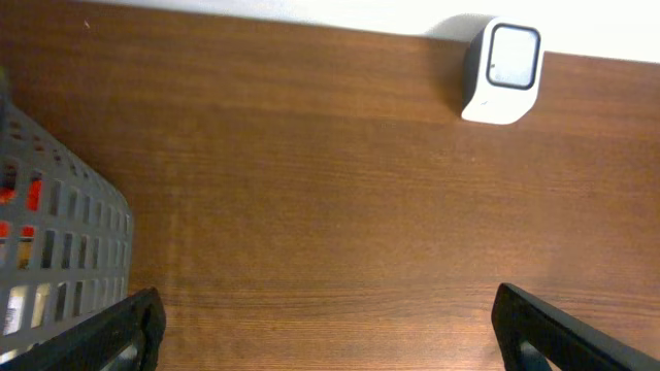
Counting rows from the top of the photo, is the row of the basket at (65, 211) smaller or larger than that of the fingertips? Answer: Smaller.
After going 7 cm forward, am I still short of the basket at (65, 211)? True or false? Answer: True.
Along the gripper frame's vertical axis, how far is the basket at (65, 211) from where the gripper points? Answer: Down by 4.9 cm.
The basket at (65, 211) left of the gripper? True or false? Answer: True.
